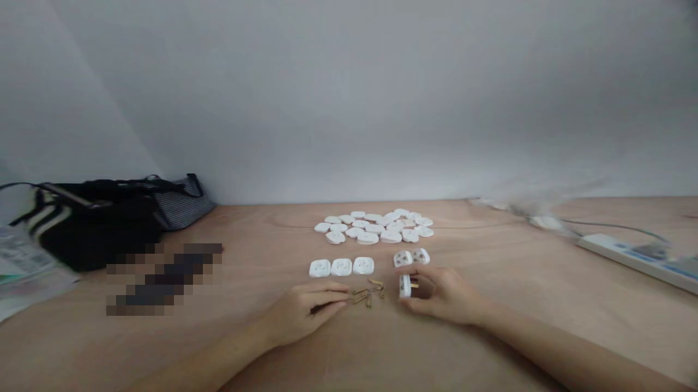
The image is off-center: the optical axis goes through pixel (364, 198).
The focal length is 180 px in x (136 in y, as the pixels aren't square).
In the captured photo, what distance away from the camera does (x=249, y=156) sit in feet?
3.10

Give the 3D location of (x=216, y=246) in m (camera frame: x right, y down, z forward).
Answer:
(-0.339, 0.146, 0.408)

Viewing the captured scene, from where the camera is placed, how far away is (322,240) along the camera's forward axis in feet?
1.42

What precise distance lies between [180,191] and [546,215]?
1.01 m

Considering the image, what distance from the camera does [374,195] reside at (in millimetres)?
910

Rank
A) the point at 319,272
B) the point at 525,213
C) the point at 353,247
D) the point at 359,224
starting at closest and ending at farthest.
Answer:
the point at 319,272 < the point at 353,247 < the point at 359,224 < the point at 525,213

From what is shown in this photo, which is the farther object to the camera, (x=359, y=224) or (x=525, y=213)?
(x=525, y=213)

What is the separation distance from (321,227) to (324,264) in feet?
0.52

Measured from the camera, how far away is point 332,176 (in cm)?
95.0

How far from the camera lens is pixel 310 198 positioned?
973 millimetres

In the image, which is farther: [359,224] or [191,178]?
[191,178]

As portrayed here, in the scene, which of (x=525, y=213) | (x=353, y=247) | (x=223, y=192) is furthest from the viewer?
(x=223, y=192)

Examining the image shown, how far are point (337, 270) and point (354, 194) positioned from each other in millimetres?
620

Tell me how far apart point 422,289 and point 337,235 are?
0.24 meters

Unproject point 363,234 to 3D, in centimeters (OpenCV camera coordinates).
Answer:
(-0.2, 11.8, 44.0)

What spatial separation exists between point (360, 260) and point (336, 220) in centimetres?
20.1

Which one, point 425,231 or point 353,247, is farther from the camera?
point 425,231

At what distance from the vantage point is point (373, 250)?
389 mm

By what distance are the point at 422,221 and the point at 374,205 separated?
18.2 cm

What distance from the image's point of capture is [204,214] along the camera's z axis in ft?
1.99

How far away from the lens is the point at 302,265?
354 millimetres

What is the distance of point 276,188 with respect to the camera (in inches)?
39.35

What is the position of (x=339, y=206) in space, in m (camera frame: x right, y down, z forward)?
(-0.087, 0.038, 0.631)
